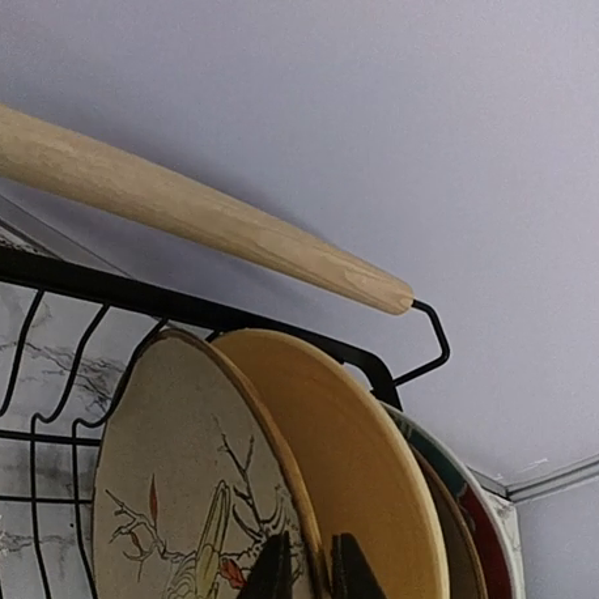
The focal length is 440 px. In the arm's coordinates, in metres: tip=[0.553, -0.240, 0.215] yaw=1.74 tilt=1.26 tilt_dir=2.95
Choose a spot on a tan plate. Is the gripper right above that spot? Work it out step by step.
Tan plate: at (365, 483)
Where the gripper would land: (312, 552)
Error right in the picture ~ 0.015 m
Error up in the picture ~ 0.020 m
Picture right, in the arm's axes = (cos(yaw), sin(yaw)) = (cos(1.74), sin(1.74)) = (-0.168, 0.986)
Picture up, in the arm's axes = (-sin(yaw), cos(yaw)) = (-0.986, -0.168)
Move = error right * picture right + error up * picture up = 0.015 * (-0.168, 0.986) + 0.020 * (-0.986, -0.168) = (-0.022, 0.011) m
Target = tip + move = (0.553, -0.240) + (-0.022, 0.011) = (0.531, -0.229) m
Distance to move = sqrt((-0.022)**2 + 0.011**2) = 0.025 m
Lined up (within 0.02 m)? 0.025 >= 0.02, so no
